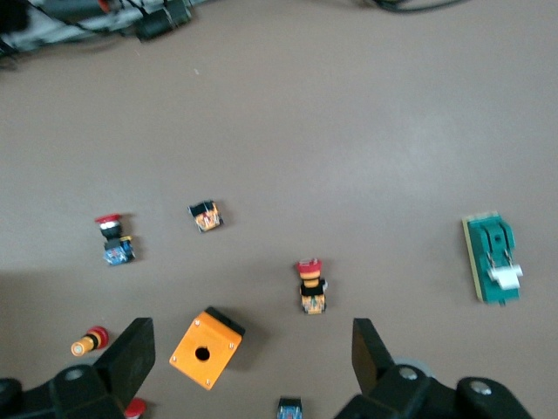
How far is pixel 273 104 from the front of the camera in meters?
0.52

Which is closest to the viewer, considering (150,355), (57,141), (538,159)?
(150,355)

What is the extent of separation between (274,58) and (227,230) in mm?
272

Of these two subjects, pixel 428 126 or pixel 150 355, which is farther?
pixel 428 126

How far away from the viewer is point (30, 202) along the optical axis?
1.852 feet

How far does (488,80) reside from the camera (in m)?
0.48

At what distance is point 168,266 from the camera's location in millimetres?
540

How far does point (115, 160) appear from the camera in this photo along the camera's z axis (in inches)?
21.49

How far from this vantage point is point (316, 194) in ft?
1.68

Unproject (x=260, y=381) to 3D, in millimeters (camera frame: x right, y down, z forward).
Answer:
(-33, 264, 527)

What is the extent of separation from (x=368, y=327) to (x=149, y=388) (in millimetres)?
538

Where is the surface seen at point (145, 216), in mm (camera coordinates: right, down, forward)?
(-219, 6, 543)

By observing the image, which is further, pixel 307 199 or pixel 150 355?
pixel 307 199

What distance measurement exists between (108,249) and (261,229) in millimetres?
240

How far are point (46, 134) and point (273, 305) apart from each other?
18.46 inches

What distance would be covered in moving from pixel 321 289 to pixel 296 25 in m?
0.40

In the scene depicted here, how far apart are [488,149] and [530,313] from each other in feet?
0.80

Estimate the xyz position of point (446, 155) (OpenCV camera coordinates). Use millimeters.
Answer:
(241, -84, 489)

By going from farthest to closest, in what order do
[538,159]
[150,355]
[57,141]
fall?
[57,141] > [538,159] > [150,355]

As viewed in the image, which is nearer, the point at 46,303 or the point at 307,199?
the point at 307,199

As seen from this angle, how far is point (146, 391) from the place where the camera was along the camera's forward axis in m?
0.55

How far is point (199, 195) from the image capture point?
532 millimetres

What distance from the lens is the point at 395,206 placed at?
49.9 cm
